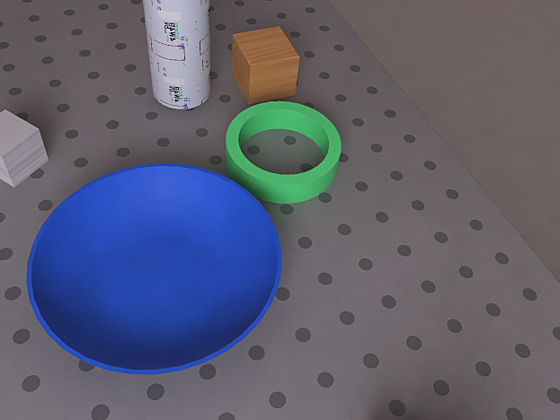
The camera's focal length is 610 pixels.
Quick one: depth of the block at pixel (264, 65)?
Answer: 53.3 cm
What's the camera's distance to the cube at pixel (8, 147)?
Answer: 46.2 cm
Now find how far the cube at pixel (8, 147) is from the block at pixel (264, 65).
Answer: 21.9 cm
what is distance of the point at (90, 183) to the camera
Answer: 45.0 cm
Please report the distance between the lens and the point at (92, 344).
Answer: 39.2 cm
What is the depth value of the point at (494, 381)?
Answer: 41.6 cm
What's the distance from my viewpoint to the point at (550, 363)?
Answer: 42.7 cm
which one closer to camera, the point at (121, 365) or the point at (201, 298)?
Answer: the point at (121, 365)
